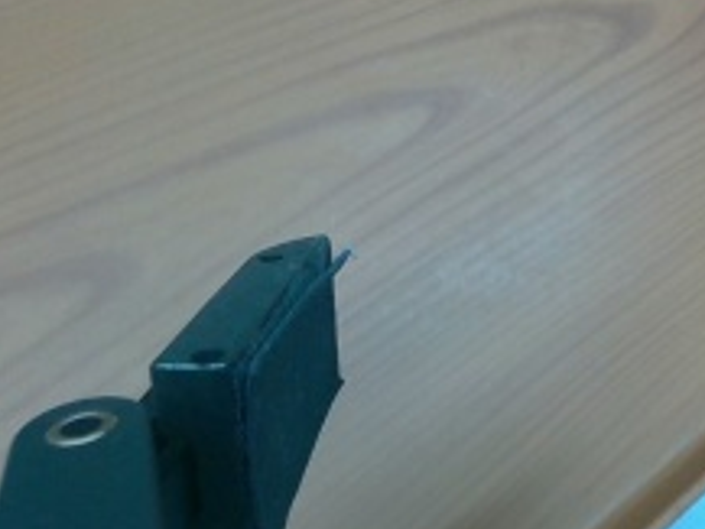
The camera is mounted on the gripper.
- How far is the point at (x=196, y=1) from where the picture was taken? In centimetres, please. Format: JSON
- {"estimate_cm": 22.6}
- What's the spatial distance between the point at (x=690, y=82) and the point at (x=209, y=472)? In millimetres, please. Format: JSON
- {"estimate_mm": 190}
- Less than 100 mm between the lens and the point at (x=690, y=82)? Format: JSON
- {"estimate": false}
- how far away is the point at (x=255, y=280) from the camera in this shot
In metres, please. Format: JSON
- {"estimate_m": 0.090}
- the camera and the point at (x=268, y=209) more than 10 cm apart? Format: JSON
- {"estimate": true}
